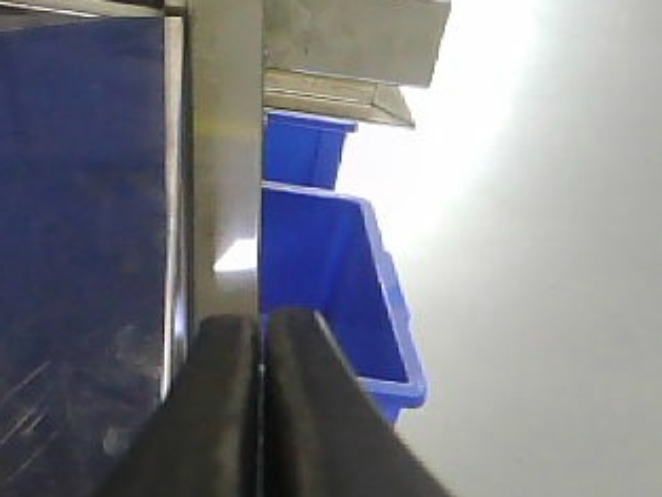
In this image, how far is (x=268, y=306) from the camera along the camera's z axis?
1.307 meters

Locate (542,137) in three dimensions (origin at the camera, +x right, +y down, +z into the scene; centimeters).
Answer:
(44.6, -23.5, 223.7)

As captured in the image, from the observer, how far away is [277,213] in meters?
1.256

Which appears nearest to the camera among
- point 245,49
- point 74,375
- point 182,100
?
point 74,375

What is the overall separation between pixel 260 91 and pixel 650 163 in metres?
1.670

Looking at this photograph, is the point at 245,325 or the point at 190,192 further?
the point at 190,192

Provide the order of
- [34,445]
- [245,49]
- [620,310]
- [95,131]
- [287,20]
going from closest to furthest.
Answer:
[34,445] → [95,131] → [245,49] → [287,20] → [620,310]

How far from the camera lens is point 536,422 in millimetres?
1486

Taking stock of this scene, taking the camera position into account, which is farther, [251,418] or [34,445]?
[34,445]

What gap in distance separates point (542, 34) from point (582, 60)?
6.81 inches

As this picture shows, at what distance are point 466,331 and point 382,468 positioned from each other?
1.577 metres

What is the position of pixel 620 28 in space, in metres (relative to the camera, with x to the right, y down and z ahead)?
(0.777, -0.594, 2.833)

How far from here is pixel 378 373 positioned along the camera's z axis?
108.1 cm

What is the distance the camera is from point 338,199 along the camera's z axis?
1.258m

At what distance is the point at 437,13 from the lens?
69.4 centimetres

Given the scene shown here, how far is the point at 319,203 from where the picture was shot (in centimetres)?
125.2

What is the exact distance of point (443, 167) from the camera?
209.8cm

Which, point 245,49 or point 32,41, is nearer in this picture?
point 32,41

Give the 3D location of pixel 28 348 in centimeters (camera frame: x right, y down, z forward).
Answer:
(-10.2, 3.4, 35.4)

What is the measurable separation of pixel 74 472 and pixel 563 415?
49.80 inches

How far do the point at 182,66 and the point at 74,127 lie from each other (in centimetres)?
9.9

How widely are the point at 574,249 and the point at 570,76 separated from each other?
798 millimetres

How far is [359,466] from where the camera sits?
8.7 centimetres
